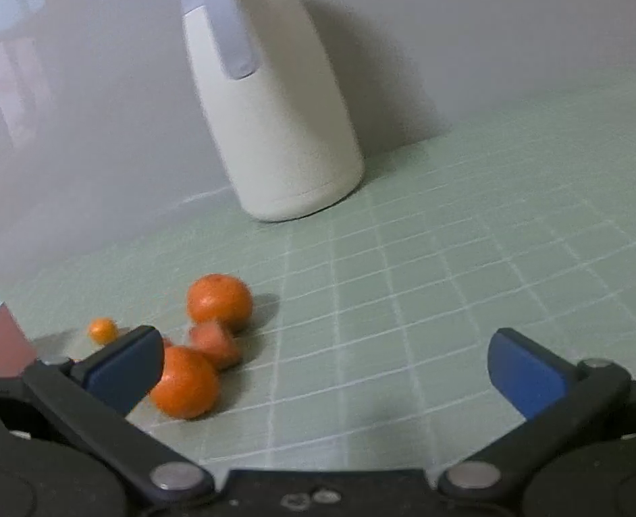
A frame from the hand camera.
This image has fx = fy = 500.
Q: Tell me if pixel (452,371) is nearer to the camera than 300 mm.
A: yes
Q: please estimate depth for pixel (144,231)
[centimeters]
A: 59.2 cm
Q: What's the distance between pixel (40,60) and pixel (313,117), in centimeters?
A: 37.5 cm
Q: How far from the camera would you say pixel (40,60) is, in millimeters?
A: 523 mm
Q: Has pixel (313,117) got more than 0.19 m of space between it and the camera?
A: yes
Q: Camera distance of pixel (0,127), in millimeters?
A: 563 mm
